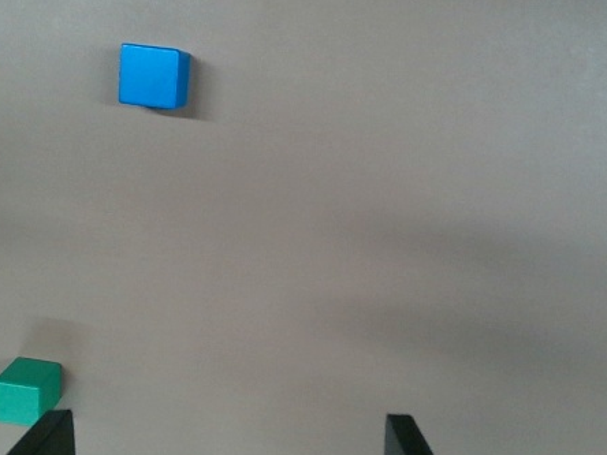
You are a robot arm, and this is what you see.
Tallying items from right to left across the image, does the blue block at (155,74) get tallied before the green cube at (28,385)?
=> yes
Using pixel coordinates with the origin at the top-left corner, does the blue block at (155,74) have a smaller x value than the green cube at (28,385)?
=> no
Sliding a ruler held flat across the picture from its bottom edge upward, which of the green cube at (28,385) or the blue block at (155,74) does the ruler reach first?
=> the green cube
